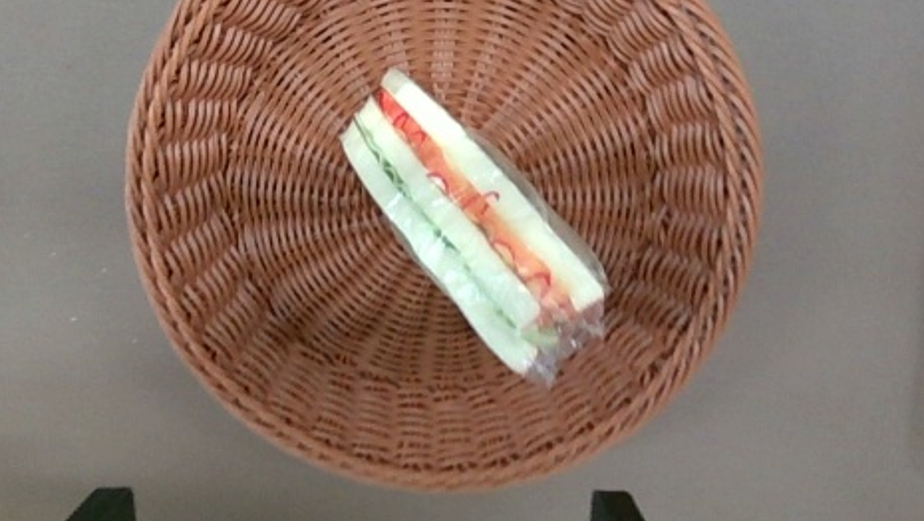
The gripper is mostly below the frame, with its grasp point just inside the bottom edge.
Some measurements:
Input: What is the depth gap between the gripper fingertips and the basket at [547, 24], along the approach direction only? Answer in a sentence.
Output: I'd say 9.1 inches.
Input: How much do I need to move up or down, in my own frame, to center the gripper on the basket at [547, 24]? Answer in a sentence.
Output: Moving 5.0 inches up aligns it.
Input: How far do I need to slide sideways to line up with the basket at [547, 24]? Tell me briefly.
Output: About 2.8 inches to the right, I think.
